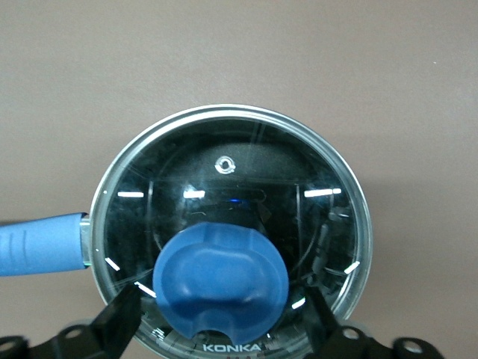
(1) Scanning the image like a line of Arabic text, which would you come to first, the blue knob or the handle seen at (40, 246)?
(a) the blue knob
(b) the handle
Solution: (a) the blue knob
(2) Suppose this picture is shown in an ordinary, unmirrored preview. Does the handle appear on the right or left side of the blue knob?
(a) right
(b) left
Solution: (b) left
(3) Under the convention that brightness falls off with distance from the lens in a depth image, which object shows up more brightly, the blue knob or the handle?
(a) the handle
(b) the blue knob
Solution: (b) the blue knob
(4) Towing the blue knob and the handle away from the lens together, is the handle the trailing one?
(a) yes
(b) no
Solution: (b) no
